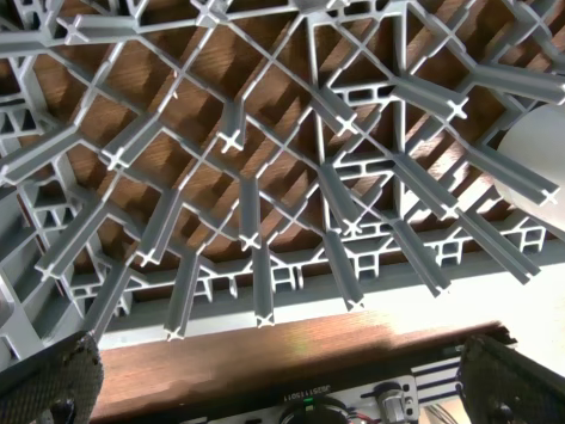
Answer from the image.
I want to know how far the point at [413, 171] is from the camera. It's about 24.4cm away.
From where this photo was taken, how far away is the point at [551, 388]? It's 6.7cm away.
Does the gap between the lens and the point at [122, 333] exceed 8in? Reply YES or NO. YES
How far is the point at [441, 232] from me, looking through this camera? That's 30.8cm.
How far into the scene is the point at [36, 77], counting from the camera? It's 23.8cm away.
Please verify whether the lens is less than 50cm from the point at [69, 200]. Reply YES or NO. YES
